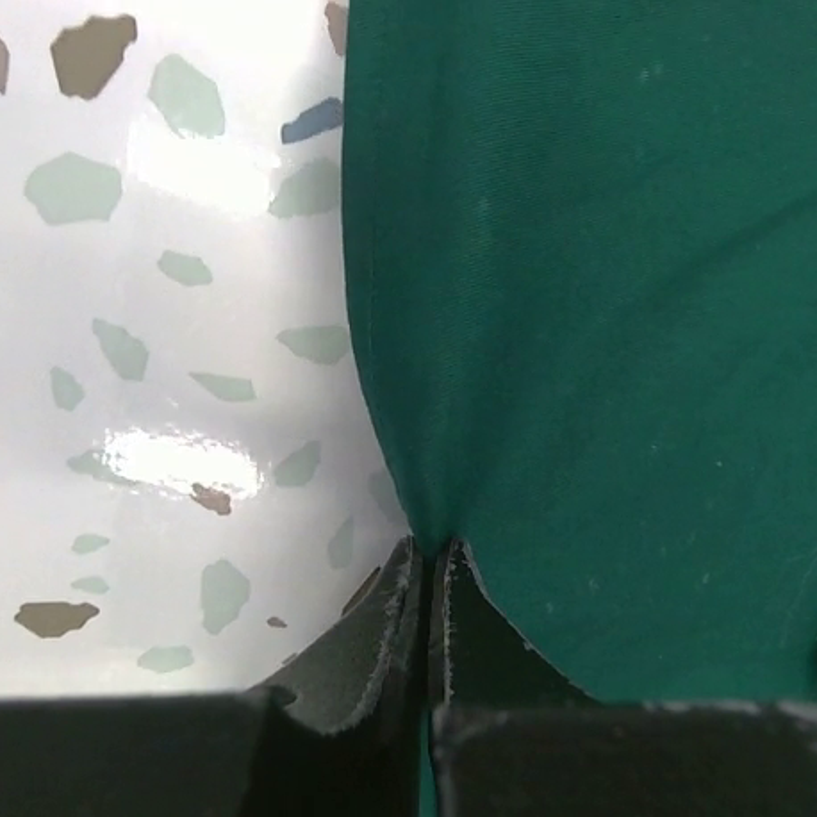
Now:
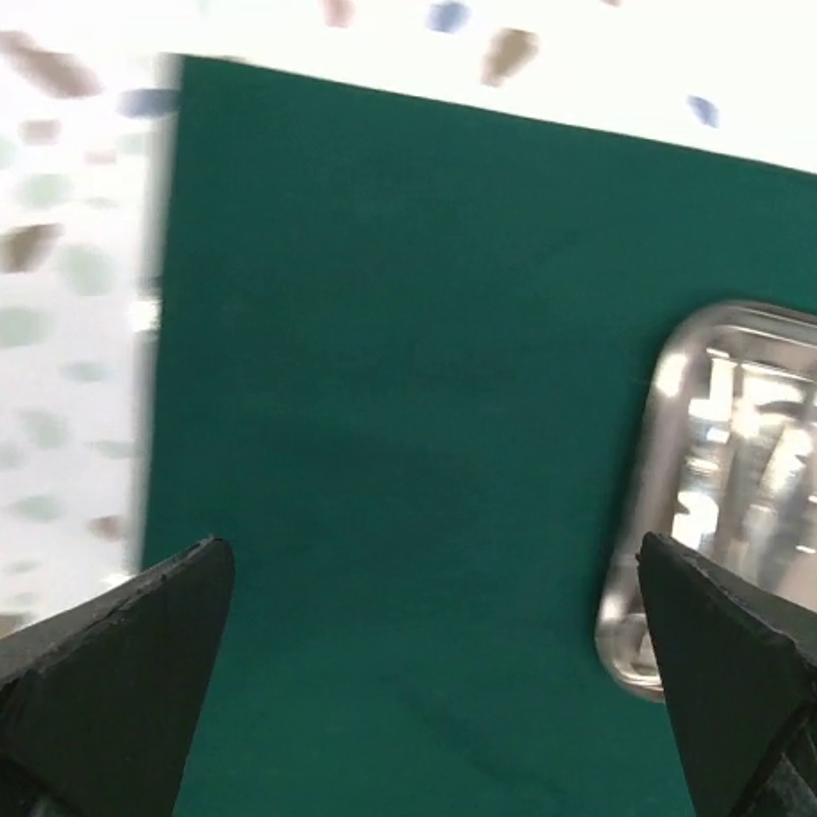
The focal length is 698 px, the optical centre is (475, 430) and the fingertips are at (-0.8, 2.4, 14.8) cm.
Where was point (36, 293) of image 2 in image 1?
[100, 133]
